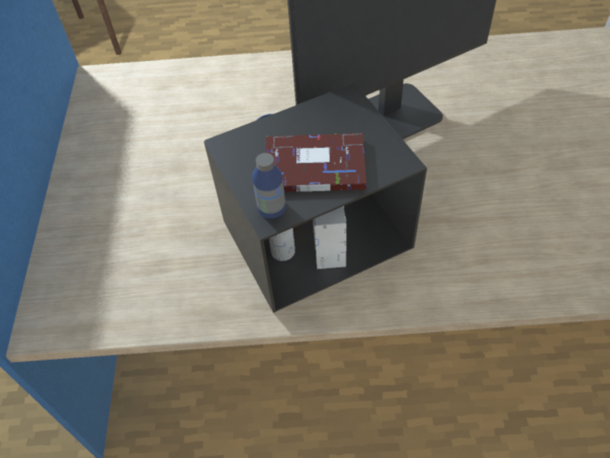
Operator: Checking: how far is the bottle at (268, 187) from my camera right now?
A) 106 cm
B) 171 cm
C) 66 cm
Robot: A)
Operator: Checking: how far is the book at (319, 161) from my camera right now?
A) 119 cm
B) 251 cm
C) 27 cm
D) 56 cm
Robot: A)
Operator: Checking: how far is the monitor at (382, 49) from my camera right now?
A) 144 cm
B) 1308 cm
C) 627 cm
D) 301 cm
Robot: A)
